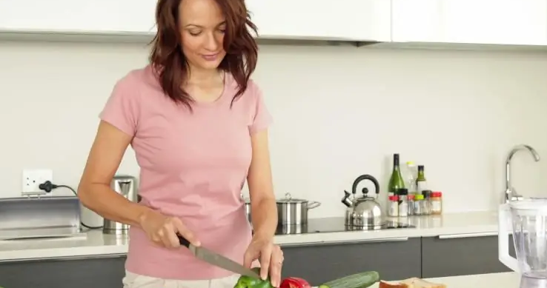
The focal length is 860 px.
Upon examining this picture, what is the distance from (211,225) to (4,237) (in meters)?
1.36

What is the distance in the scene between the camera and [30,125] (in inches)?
141

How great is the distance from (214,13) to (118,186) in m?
1.48

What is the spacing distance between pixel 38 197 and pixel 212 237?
139cm

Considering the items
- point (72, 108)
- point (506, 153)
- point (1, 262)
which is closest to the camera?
point (1, 262)

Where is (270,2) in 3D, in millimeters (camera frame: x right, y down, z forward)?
(-13, -567, 3476)

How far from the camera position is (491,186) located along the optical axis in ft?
14.1

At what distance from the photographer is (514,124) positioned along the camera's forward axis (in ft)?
14.3

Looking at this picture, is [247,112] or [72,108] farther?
[72,108]

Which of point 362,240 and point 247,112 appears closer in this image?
point 247,112

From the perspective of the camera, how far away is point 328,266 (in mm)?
3411

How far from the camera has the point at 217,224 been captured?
2.27 m

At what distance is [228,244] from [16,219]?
138 cm

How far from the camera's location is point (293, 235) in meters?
3.33

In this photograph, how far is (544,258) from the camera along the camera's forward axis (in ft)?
6.85

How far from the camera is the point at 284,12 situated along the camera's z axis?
350cm

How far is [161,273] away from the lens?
2.25 m

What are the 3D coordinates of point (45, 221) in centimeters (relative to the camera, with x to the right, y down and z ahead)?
(-90, 31, 339)

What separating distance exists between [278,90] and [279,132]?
0.19m

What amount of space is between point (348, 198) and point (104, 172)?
1893 millimetres

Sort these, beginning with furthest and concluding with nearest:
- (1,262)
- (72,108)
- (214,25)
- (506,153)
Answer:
(506,153)
(72,108)
(1,262)
(214,25)

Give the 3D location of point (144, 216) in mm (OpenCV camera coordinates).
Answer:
(-309, 174, 2068)

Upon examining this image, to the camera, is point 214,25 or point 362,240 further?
point 362,240
